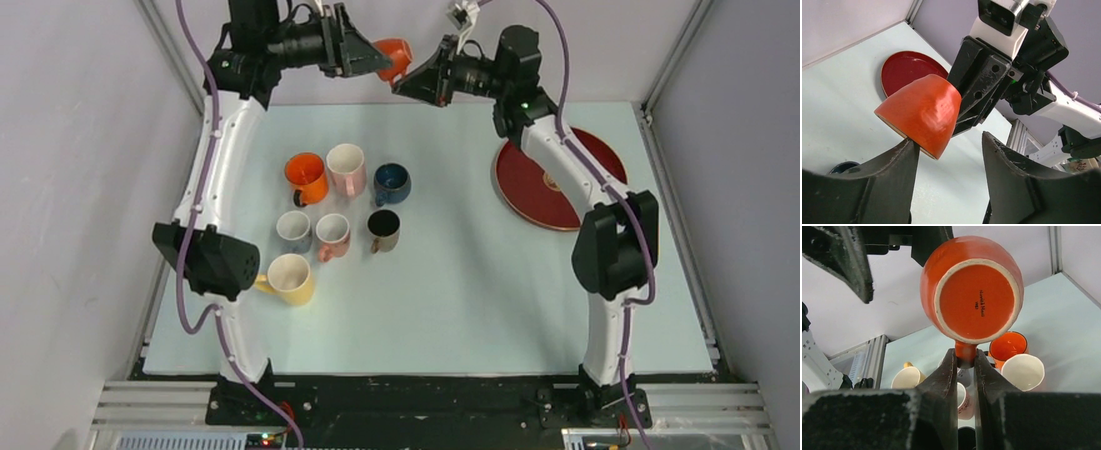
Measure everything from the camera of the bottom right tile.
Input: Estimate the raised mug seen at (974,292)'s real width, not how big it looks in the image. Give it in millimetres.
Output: Approximately 48mm.
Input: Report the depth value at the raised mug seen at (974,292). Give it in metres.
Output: It's 0.089m away.
